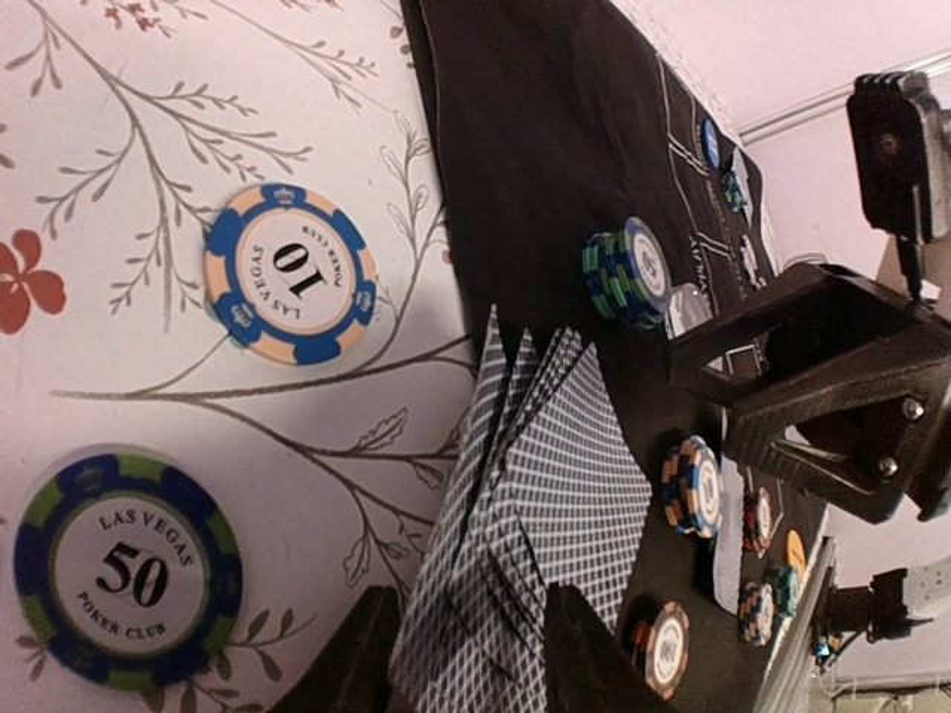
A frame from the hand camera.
(1) Compute the distance between the fingertips and the cards at (535, 490). [cm] Format: JSON
Solution: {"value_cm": 4}
